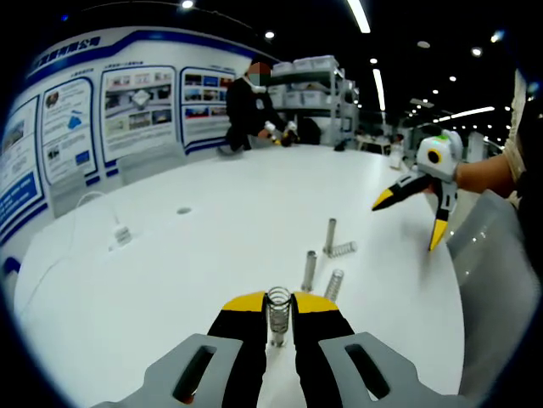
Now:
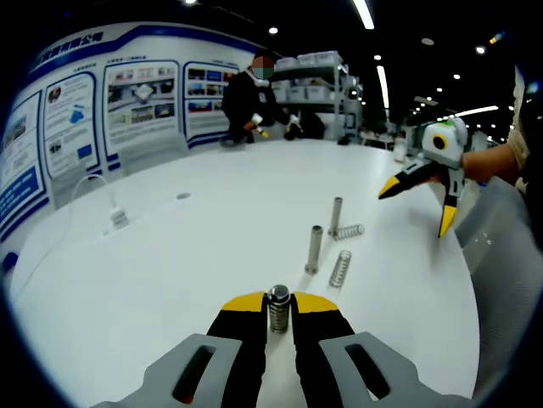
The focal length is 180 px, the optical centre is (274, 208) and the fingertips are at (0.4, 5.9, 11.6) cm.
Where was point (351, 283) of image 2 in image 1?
[343, 299]
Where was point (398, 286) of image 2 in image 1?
[387, 301]
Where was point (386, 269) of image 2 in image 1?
[376, 284]
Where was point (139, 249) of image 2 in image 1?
[145, 267]
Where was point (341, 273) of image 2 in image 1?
[334, 290]
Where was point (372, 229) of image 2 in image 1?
[365, 242]
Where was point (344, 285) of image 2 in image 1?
[336, 301]
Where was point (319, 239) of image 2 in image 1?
[314, 263]
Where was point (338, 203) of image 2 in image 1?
[332, 224]
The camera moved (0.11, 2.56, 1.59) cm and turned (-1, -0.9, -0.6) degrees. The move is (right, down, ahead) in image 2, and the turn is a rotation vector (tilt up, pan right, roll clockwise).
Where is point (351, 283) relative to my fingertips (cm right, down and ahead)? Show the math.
Match in image 1: (343, 299)
Lens distortion: too large to triangulate
Depth: about 17.4 cm
Right of the camera: about 8.5 cm
Down from the camera: about 8.3 cm
From the fingertips = (right, down, depth) - fingertips = (8.5, 8.3, 17.4) - (0.4, 5.9, 11.6) = (8.1, 2.4, 5.8) cm
Between the fingers? no
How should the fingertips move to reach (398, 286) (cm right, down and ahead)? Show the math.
Match in image 1: (387, 301)
Lens distortion: too large to triangulate
Depth: about 15.8 cm
Right of the camera: about 14.4 cm
Down from the camera: about 9.1 cm
From the fingertips = (right, down, depth) - fingertips = (14.4, 9.1, 15.8) - (0.4, 5.9, 11.6) = (14.0, 3.2, 4.2) cm
Between the fingers? no
